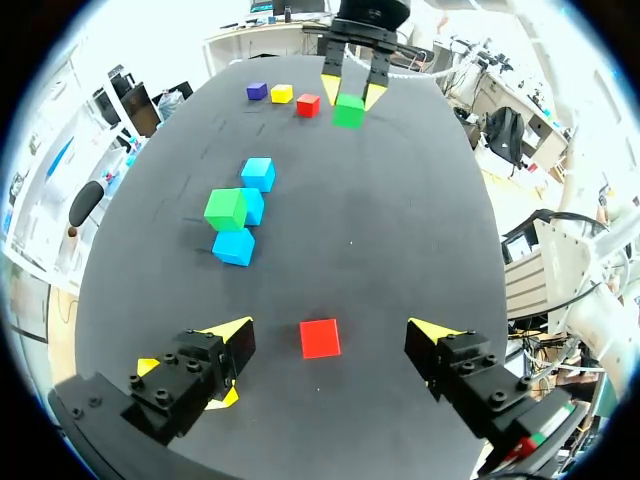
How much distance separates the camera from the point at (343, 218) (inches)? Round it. 9 inches
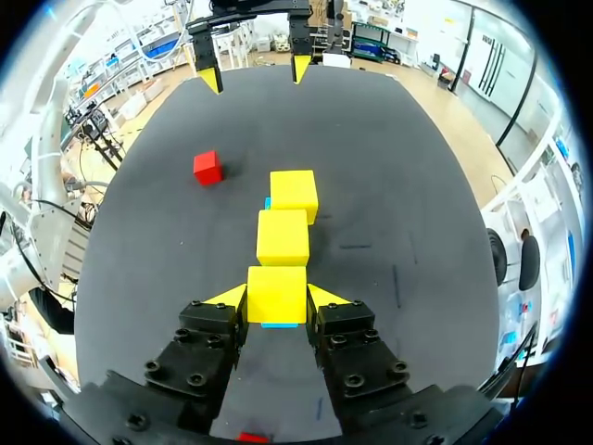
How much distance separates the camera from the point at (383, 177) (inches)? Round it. 9 inches
